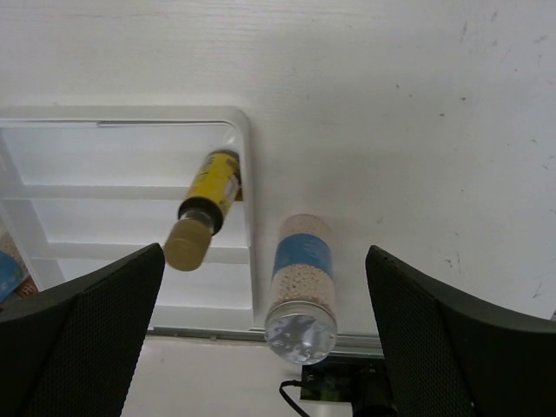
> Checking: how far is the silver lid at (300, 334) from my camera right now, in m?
0.264 m
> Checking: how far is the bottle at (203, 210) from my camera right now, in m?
0.253 m
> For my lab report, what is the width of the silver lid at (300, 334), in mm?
55 mm
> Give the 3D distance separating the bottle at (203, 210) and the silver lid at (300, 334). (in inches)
4.7 in
